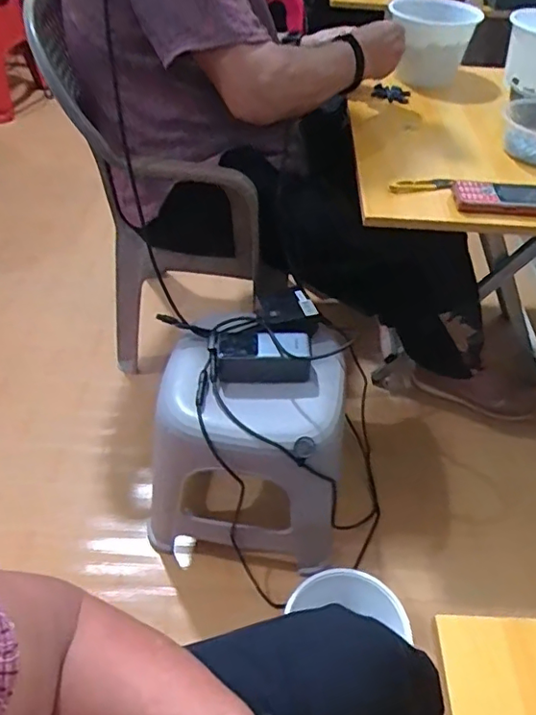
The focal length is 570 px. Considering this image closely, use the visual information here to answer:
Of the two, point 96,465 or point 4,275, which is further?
point 4,275

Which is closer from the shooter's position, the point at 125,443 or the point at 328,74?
the point at 328,74

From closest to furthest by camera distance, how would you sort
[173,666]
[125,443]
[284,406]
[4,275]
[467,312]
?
[173,666]
[284,406]
[467,312]
[125,443]
[4,275]

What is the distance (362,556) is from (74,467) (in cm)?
50.3

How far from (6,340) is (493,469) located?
965 millimetres

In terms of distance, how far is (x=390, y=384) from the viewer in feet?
3.840

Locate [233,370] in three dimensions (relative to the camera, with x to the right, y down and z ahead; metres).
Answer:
(-0.045, 0.017, 0.755)

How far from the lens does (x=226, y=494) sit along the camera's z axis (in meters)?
0.983

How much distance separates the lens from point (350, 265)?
0.892 m

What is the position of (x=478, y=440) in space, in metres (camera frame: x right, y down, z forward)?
(0.401, 0.158, 1.079)

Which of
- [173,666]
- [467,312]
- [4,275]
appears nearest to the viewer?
[173,666]

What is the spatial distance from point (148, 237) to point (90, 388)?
0.371 meters

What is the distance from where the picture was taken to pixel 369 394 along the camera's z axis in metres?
1.094

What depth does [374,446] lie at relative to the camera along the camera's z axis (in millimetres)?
1050

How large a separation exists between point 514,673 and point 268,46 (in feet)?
2.393

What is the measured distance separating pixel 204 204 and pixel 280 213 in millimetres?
135

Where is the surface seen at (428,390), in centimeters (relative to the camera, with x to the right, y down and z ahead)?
(32.5, 6.7, 114.6)

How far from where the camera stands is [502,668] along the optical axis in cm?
36.5

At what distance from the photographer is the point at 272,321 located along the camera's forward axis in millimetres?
805

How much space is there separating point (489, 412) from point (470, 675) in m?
0.812

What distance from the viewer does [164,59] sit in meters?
0.760

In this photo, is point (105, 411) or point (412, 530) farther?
point (105, 411)

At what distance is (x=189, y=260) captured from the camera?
0.931m
